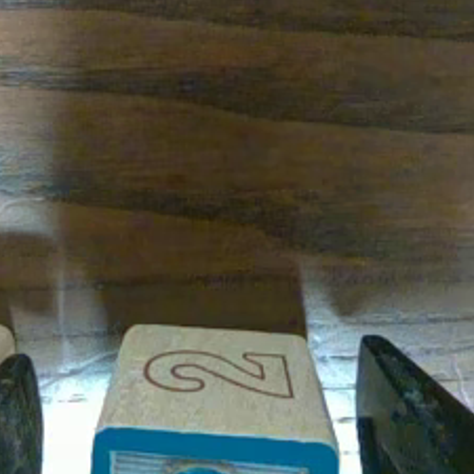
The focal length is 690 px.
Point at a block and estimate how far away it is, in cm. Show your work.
Pixel: (213, 441)
Opposite edges: (97, 435), (331, 435)
Size in the image = 331 − 97 = 234 px
Physical size ≈ 2.7 cm
Distance = focal length × physical size ÷ size in the image = 690 × 2.7 ÷ 234 = 8.0 cm
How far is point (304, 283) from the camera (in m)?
0.107
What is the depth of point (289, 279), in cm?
10.7
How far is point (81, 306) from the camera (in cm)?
11.0
